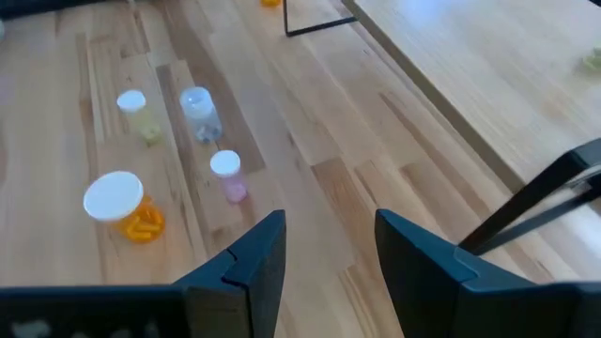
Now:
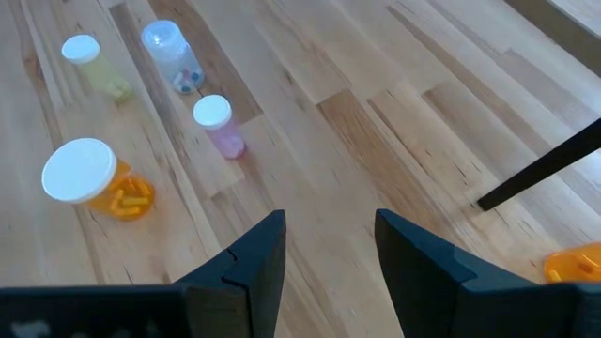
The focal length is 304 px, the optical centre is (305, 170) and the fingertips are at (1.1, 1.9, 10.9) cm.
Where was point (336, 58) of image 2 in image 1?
[333, 130]
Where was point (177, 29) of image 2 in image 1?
[208, 94]
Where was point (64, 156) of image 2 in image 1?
[106, 183]
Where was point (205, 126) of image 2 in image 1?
[218, 174]
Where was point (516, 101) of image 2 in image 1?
[475, 182]
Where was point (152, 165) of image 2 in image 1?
[167, 199]
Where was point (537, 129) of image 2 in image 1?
[491, 207]
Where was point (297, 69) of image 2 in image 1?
[299, 135]
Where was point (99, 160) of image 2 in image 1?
[132, 190]
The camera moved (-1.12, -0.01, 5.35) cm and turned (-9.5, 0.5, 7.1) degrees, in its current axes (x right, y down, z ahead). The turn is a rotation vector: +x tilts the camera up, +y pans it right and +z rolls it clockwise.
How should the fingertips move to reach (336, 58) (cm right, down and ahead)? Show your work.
Match in image 1: (333, 130)
Lens distortion: small
Corrected for the turn = (333, 130) rotated by (9.5, -0.5, -7.1) degrees = (323, 74)
Shift in y = 74 - 58 = 16 px
Pixels from centre = 74 - 170 = -96 px
Depth = (focal length * move down - pixels from centre * move ahead) / shift = (304 * (-0.01) - (-96) * 5.35) / 16 = (-3.04 - (-513.6)) / 16 = 510.56 / 16 = 31.9 cm
Right of the camera = (x - centre x) * depth / focal length = (336 - 305) * 31.9 / 304 = 3.3 cm
Down from the camera = (y - centre y) * depth / focal length = (58 - 170) * 31.9 / 304 = -11.8 cm
Offset = (right, down, depth) - fingertips = (3.3, -11.8, 31.9) - (1.1, 1.9, 10.9) = (2.2, -13.7, 21.0) cm
If I closed now, would that point be between the fingertips? no
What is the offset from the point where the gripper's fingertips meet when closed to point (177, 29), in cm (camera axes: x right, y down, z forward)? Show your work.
Match in image 1: (208, 94)
Lens distortion: small, but the shift is too small to rely on once the turn is undone
Depth by eye ~ 25.2 cm
Right of the camera ~ -10.8 cm
Down from the camera ~ -11.8 cm
Offset = (right, down, depth) - fingertips = (-10.8, -11.8, 25.2) - (1.1, 1.9, 10.9) = (-11.9, -13.7, 14.3) cm
If I closed now, would that point be between the fingertips? no
